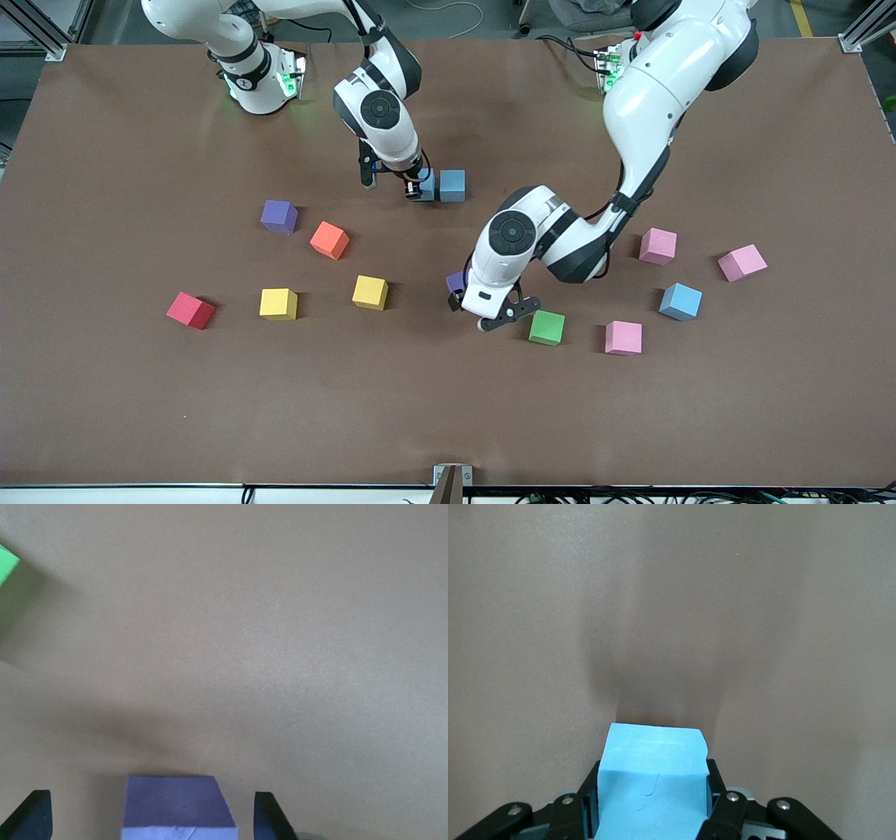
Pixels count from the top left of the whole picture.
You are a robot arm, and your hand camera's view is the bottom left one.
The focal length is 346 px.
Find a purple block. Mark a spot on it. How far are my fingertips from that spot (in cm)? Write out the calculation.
Where the fingertips would meet: at (152, 811), depth: about 16.4 cm
Purple block: at (180, 832), depth: about 17.0 cm
Ahead = object depth - fingertip depth = 17.0 - 16.4 = 0.6 cm
Right of the fingertips: about 1.3 cm
Down from the fingertips: about 1.3 cm
Total distance = sqrt(ahead^2 + right^2 + down^2) = sqrt(0.6^2 + 1.3^2 + 1.3^2) = 1.9 cm
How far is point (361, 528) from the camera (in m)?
0.215
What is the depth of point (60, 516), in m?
0.199
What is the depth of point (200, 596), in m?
0.213
